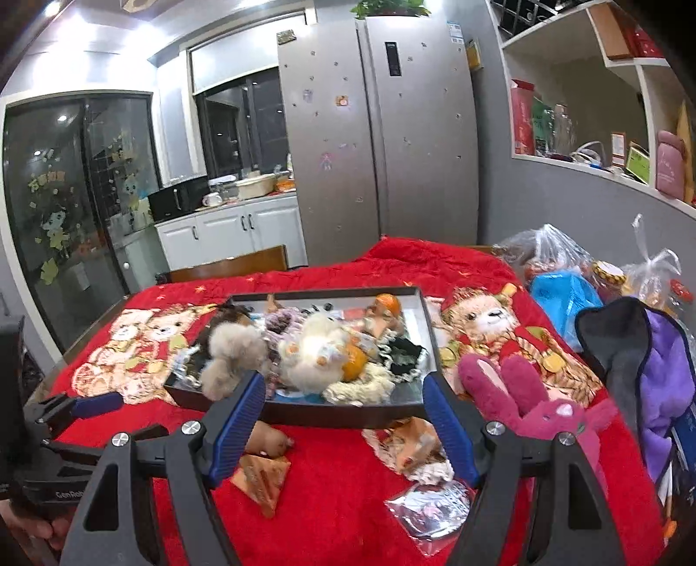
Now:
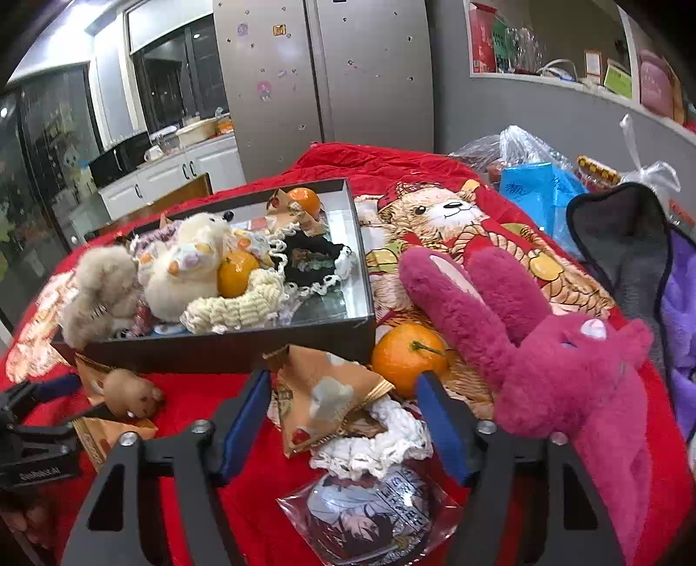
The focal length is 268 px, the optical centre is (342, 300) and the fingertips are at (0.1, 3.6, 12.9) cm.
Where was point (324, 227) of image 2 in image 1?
[403, 326]
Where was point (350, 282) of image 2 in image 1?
[425, 373]
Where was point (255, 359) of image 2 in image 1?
[369, 421]
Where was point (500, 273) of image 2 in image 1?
[519, 373]
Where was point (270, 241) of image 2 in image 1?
[379, 344]
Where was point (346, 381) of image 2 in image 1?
[432, 434]
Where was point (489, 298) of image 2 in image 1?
[511, 388]
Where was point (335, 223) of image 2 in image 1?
[409, 321]
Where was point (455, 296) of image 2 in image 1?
[491, 389]
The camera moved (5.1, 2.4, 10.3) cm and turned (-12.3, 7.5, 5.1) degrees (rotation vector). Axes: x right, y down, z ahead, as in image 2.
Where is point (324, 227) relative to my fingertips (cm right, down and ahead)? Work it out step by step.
Same point in image 1: (403, 326)
Lens distortion: small
Corrected for the turn = (403, 326) rotated by (12.3, -7.5, -5.1) degrees = (367, 264)
Parallax in x = 367 − 324 = 43 px
Pixels from centre = 367 − 342 = 25 px
Depth = (focal length × move right − pixels from centre × move ahead) / parallax = (268 × 5.1 − 25 × 10.3) / 43 = (1366.8 − 257.5) / 43 = 1109.3 / 43 = 25.8 cm
Right of the camera ≈ -1.8 cm
Down from the camera ≈ -7.2 cm
From the fingertips = (right, down, depth) − fingertips = (-1.8, -7.2, 25.8) − (0.1, 3.6, 12.9) = (-1.9, -10.8, 12.9) cm
Between the fingers? no
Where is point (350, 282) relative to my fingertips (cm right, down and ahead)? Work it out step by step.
Same point in image 1: (425, 373)
Lens distortion: too large to triangulate
Depth ≈ 18.4 cm
Right of the camera = (x − centre x) × depth / focal length = (350 − 342) × 18.4 / 268 = 0.5 cm
Down from the camera = (y − centre y) × depth / focal length = (282 − 300) × 18.4 / 268 = -1.2 cm
From the fingertips = (right, down, depth) − fingertips = (0.5, -1.2, 18.4) − (0.1, 3.6, 12.9) = (0.4, -4.8, 5.5) cm
Between the fingers? no
